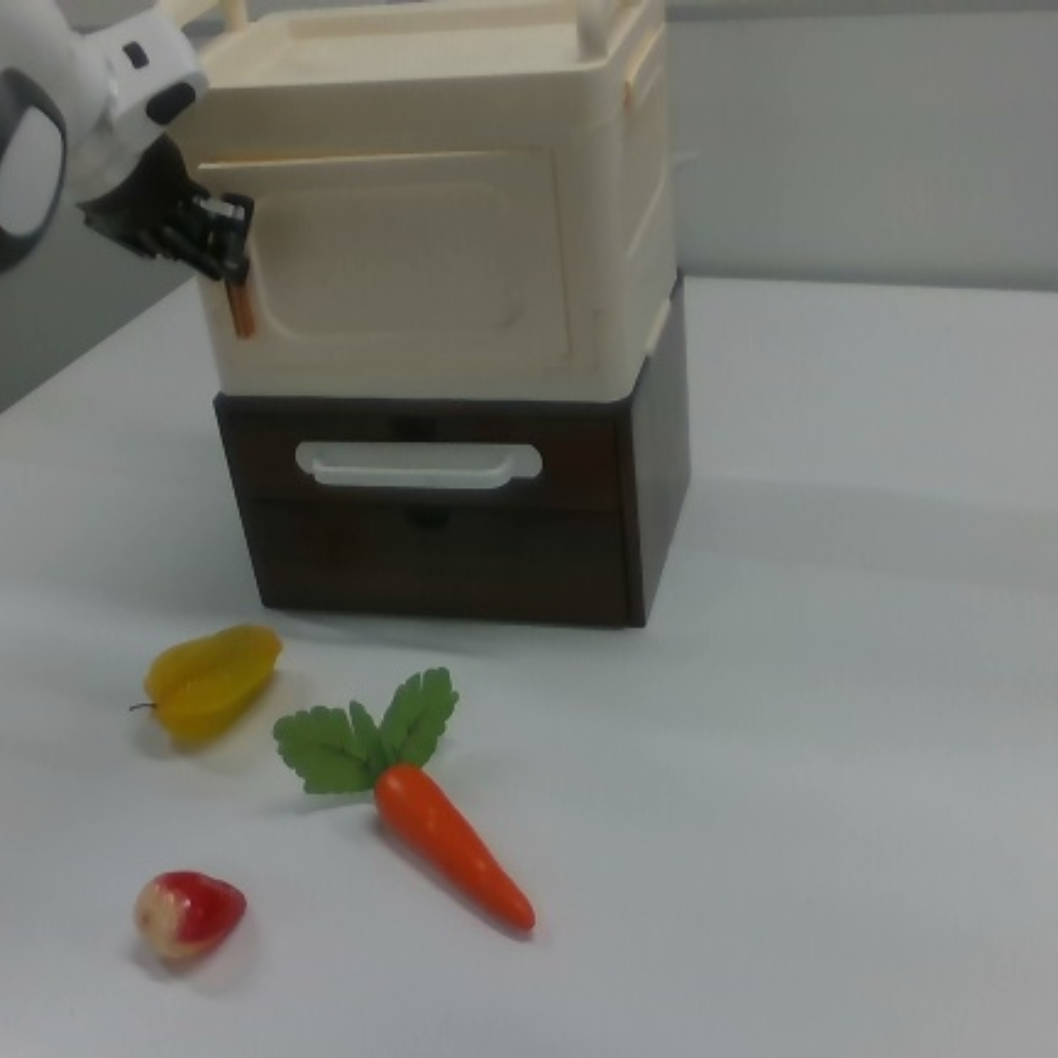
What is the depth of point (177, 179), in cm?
97.9
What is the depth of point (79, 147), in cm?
89.4
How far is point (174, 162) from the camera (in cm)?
97.7
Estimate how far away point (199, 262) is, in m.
1.096
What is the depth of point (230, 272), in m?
1.093
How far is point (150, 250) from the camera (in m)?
1.080
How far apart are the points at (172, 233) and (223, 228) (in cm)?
3.6
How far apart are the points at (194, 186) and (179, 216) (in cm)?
2.4
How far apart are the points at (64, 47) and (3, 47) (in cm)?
4.8
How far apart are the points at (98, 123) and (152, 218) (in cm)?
9.6
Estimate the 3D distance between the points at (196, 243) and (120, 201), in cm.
9.0
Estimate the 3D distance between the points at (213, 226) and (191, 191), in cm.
5.8
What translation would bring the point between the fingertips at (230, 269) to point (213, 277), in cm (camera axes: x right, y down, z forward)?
-1.3, 0.6, -0.2
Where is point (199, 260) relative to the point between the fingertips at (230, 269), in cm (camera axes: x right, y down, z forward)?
-2.0, -0.2, -2.2
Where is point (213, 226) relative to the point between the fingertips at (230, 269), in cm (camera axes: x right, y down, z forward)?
-0.3, -1.7, -6.5
